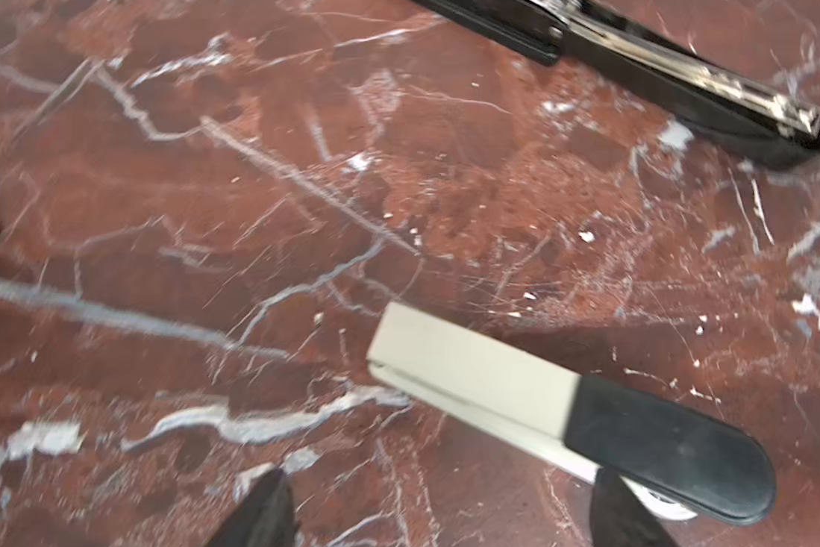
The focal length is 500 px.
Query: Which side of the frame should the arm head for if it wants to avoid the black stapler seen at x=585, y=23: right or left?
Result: left
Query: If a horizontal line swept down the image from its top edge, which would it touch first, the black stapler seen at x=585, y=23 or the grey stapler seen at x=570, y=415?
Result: the black stapler
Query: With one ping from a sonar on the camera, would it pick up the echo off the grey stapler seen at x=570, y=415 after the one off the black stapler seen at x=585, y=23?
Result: no
